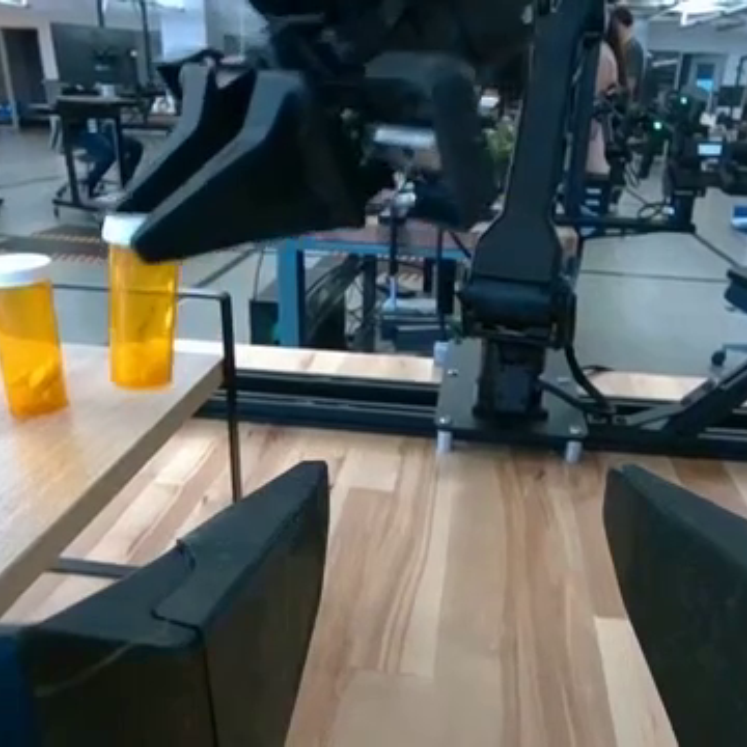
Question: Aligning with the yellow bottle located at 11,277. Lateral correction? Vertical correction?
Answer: 16.8 cm left and 0.5 cm up, roughly.

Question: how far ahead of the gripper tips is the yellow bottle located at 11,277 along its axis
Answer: Estimated 15.8 cm.

